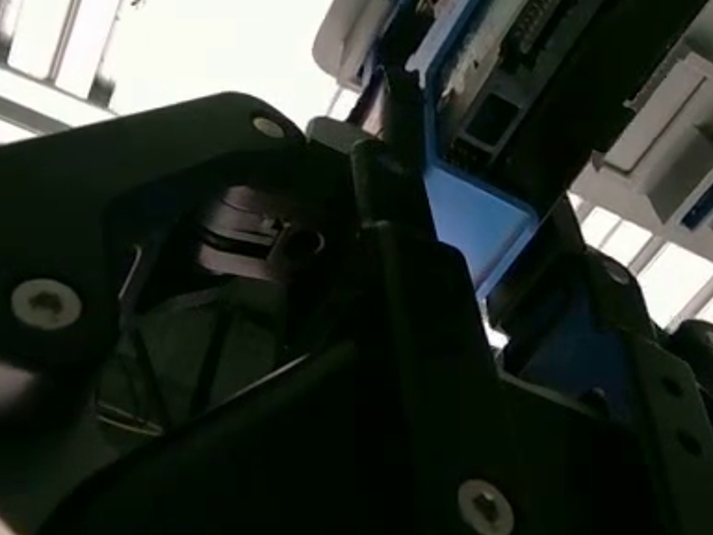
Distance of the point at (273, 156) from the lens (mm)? roughly 102 mm
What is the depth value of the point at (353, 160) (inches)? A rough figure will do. roughly 4 in
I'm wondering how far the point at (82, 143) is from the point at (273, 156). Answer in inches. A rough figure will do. roughly 1 in
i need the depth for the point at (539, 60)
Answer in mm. roughly 106 mm
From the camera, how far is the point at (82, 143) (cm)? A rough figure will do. roughly 9 cm
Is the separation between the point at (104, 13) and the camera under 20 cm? no
